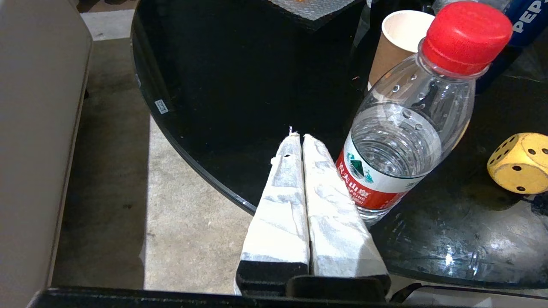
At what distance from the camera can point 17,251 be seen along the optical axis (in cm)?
44.9

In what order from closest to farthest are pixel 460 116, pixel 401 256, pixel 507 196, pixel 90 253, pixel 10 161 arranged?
pixel 460 116 → pixel 401 256 → pixel 507 196 → pixel 10 161 → pixel 90 253

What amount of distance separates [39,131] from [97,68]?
0.57 meters

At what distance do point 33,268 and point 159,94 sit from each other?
0.39m

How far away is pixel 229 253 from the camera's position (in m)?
0.69

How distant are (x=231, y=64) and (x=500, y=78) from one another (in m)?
0.41

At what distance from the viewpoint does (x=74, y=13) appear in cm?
75.7

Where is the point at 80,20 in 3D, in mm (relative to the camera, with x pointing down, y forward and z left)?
(-397, 785, 555)

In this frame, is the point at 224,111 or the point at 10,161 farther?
the point at 10,161

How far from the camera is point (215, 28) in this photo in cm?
45.8

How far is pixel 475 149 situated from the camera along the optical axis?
347mm

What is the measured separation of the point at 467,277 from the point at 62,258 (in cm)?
82.4

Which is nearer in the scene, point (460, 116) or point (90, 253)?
point (460, 116)

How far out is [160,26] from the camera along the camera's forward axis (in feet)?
1.49

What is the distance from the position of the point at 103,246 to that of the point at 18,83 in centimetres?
40.6

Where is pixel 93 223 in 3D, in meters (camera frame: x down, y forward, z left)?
(0.169, 0.717, 0.472)

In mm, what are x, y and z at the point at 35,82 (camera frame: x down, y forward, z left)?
(-154, 552, 480)

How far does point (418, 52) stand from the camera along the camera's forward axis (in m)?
0.14

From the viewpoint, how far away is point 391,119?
16.6 cm

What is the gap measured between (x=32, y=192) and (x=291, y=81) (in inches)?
19.89

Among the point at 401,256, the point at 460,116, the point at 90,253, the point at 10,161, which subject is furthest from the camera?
the point at 90,253

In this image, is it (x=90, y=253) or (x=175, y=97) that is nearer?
(x=175, y=97)

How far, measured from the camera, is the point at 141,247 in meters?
0.69
